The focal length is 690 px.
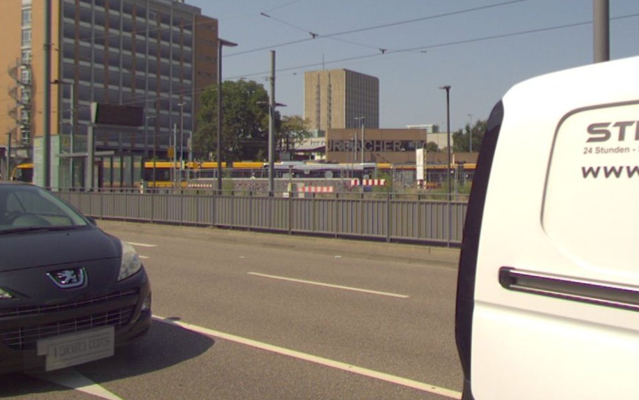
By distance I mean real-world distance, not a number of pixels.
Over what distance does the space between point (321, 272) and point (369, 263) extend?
1874 millimetres

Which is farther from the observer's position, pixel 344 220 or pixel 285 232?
pixel 285 232

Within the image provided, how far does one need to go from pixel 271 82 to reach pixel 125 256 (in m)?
26.8

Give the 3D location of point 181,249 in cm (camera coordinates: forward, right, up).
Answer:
(1519, -294, -101)

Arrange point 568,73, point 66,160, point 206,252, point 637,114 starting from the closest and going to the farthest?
point 637,114, point 568,73, point 206,252, point 66,160

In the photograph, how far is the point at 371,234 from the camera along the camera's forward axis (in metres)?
13.8

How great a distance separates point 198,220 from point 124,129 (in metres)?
6.75

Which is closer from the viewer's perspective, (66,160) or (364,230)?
(364,230)

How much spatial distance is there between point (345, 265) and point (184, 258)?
10.0 feet

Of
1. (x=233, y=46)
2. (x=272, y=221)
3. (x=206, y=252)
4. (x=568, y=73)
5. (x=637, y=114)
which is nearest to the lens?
(x=637, y=114)

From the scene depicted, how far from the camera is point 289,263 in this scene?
41.8ft

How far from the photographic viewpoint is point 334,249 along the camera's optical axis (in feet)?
46.1

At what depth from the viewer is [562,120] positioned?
1.96 m

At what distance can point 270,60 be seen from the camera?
31.9 meters

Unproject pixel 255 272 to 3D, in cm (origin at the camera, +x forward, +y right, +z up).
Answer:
(1122, -101, -112)

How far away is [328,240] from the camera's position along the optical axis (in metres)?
14.7

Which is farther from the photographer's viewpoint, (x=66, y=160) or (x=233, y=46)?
(x=66, y=160)

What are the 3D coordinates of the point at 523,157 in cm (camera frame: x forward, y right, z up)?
(199, 60, 12)

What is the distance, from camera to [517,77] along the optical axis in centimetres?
219

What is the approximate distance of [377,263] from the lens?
12787 mm

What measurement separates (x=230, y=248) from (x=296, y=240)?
1616 mm

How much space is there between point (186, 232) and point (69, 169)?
3113cm

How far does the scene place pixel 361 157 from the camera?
75.8m
